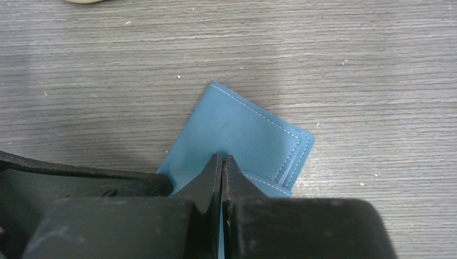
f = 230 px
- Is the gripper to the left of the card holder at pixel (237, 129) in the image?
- Yes
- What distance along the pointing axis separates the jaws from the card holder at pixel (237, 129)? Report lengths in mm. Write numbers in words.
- Fifteen millimetres
